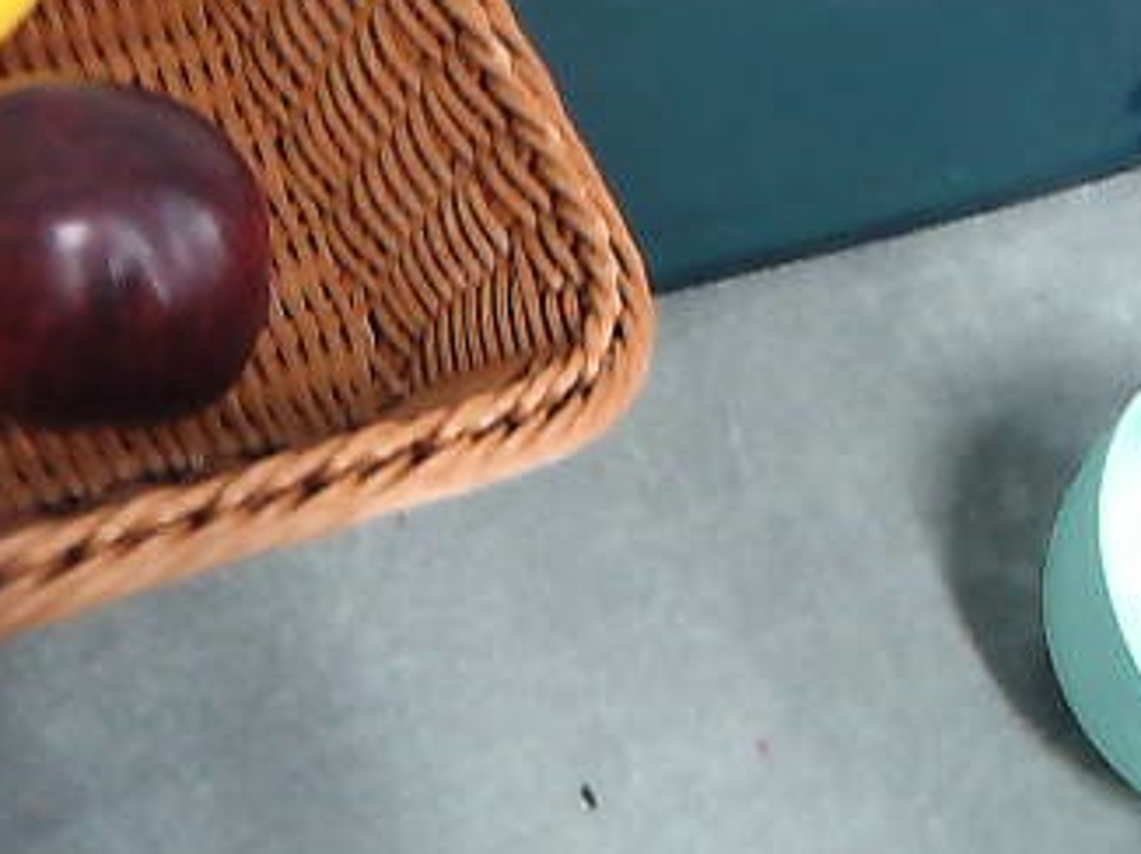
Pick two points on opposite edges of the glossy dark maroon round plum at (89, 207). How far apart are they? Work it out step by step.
True size ≈ 5.9 cm
Endpoints: (89, 85), (89, 428)
Size in pixels = 428 - 85 = 343 px
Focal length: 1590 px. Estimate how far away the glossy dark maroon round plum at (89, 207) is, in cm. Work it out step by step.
Distance = focal length * true size / size in pixels = 1590 * 5.9 / 343 = 27.3 cm
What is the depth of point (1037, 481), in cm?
41.0
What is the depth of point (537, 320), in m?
0.308
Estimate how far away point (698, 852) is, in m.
0.338
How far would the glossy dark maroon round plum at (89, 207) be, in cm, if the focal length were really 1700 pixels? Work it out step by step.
Distance = focal length * true size / size in pixels = 1700 * 5.9 / 343 = 29.2 cm
